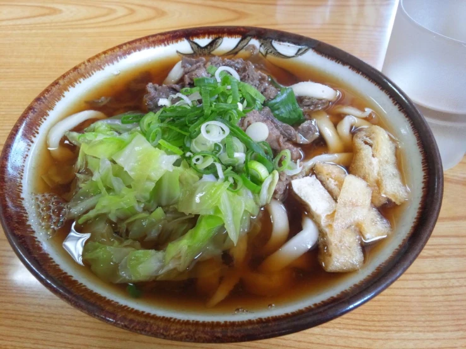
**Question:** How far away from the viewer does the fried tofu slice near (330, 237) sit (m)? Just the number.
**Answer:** 0.217

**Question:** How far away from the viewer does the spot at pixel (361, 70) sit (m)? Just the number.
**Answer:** 0.269

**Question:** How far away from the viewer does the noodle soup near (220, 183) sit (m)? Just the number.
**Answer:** 0.216

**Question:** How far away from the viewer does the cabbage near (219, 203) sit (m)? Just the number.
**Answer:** 0.211

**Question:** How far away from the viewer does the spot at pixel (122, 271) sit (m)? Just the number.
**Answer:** 0.204

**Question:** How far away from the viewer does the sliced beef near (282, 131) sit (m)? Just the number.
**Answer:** 0.259

